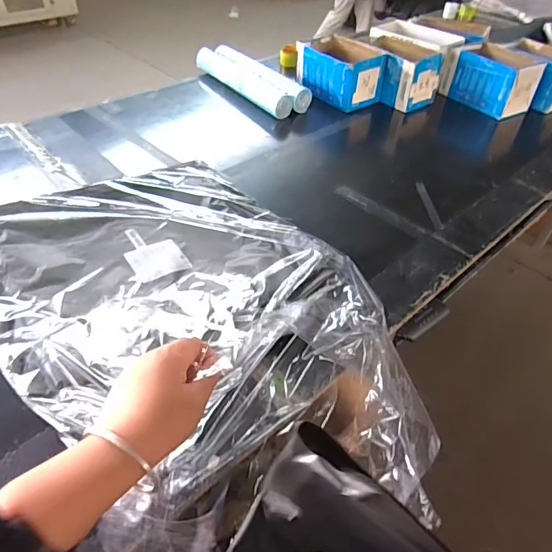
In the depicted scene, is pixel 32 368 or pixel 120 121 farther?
pixel 120 121

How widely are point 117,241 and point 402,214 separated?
67.2 centimetres

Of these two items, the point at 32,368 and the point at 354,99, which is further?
the point at 354,99

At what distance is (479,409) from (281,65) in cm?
162.7

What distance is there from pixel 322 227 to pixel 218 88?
91.1 centimetres

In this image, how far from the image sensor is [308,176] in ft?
3.95

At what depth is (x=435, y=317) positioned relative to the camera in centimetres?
155.7

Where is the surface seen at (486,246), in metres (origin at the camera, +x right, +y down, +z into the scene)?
(0.487, -0.068, 1.014)

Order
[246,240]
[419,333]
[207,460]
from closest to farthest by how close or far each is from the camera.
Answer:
[207,460]
[246,240]
[419,333]

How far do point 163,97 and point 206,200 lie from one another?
0.75 m

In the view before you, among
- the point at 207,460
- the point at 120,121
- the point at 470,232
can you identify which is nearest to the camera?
the point at 207,460

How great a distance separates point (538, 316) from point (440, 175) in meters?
1.16

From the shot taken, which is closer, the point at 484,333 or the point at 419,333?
the point at 419,333

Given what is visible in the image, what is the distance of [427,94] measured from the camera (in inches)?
60.95

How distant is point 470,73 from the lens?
1.57 meters

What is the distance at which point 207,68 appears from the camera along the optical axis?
1.68 metres

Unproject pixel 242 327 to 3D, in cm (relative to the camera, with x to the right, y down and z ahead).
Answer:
(-4.7, 7.3, 61.3)

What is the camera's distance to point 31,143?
1.22 m

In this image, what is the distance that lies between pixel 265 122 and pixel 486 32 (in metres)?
1.01

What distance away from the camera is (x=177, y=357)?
0.35 meters

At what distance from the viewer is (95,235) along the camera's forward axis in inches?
34.31

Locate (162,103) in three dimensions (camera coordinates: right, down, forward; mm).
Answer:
(-384, -585, 1483)

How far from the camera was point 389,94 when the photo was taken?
155.3 cm
